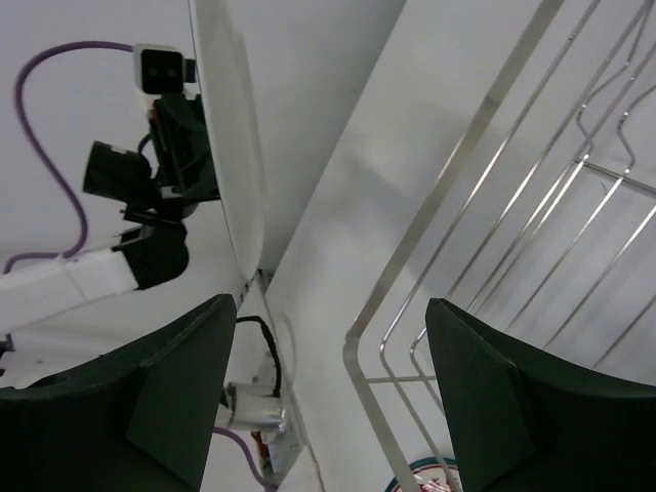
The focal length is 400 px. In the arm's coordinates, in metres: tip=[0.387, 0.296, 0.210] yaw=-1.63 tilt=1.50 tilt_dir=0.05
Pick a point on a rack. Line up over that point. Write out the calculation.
Rack: pixel (482, 205)
Spot straight below the gripper: (618, 389)
Gap right in the image ≈ -0.054 m
Gap up in the image ≈ 0.185 m
Image right, in the arm's axes = (cos(yaw), sin(yaw)) = (cos(-1.63), sin(-1.63)) = (-0.059, -0.998)
Image up, in the arm's axes = (-sin(yaw), cos(yaw)) = (0.998, -0.059)
Move = gap right × image right + gap up × image up = -0.054 × (-0.059, -0.998) + 0.185 × (0.998, -0.059) = (0.188, 0.043) m
Target = tip + move = (0.387, 0.296) + (0.188, 0.043) = (0.575, 0.339) m
Length of the move = √(0.188² + 0.043²) = 0.193 m
Lined up before the move (within 0.02 m)? 0.193 ≥ 0.02, so no
